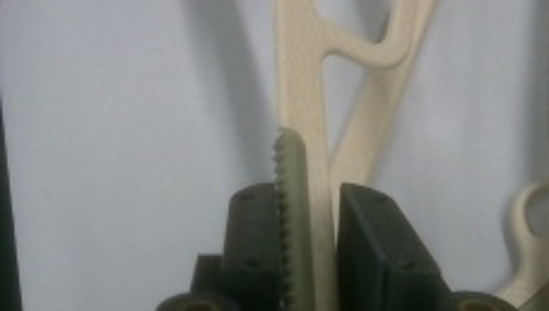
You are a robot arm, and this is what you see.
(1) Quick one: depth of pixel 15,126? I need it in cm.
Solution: 17.7 cm
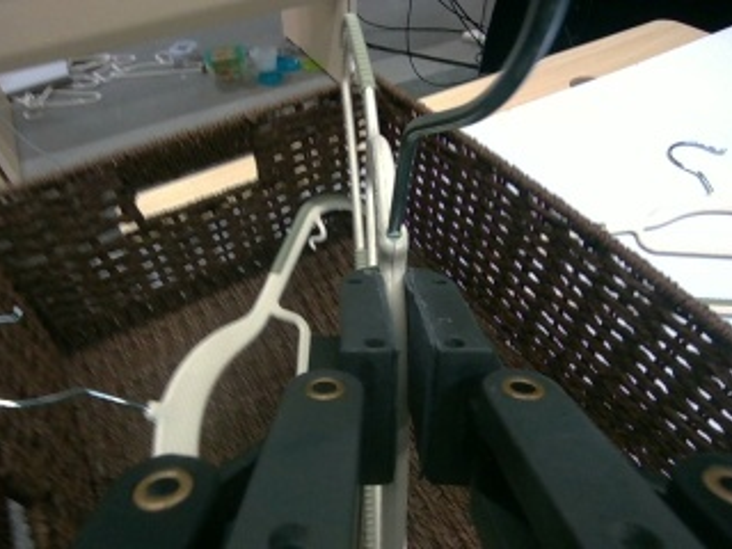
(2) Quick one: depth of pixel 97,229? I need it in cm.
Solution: 29.0 cm
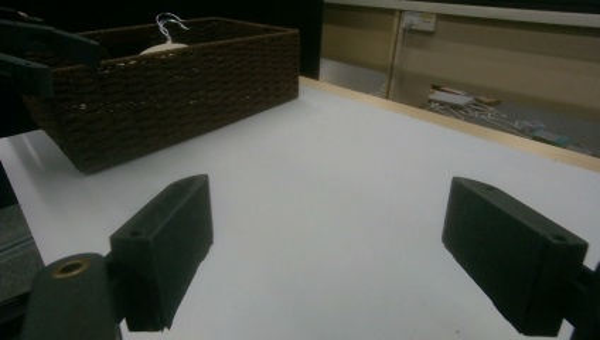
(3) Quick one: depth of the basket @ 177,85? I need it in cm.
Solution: 40.7 cm
